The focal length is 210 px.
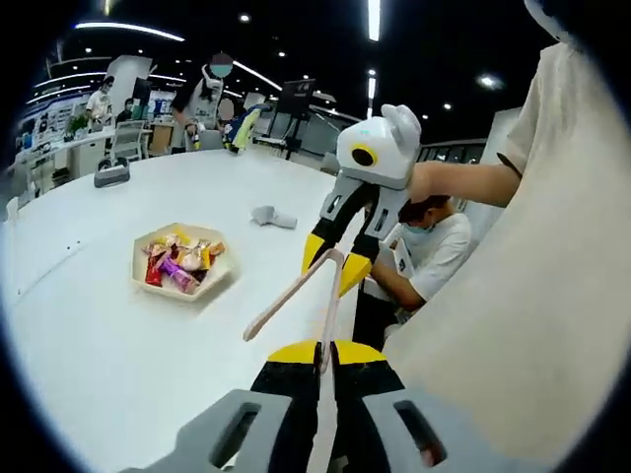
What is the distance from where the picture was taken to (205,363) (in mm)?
201

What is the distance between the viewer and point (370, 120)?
0.17 m

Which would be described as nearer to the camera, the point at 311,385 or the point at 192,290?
the point at 311,385

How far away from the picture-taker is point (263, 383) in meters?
0.06

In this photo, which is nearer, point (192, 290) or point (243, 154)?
point (192, 290)

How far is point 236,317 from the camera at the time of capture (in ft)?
0.93

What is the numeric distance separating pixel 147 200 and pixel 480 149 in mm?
5021

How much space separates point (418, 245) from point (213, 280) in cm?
70.9

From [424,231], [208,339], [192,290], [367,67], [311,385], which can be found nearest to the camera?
[311,385]

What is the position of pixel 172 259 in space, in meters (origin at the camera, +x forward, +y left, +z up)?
(0.280, 0.249, -0.028)

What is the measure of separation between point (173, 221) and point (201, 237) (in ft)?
0.42

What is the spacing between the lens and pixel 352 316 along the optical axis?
370 millimetres

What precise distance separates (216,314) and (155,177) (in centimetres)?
70.4

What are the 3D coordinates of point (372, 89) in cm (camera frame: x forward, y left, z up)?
(347.2, -105.9, 325.9)

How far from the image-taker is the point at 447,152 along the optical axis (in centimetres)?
445.8

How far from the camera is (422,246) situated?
2.370 feet

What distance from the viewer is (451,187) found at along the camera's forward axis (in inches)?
9.78
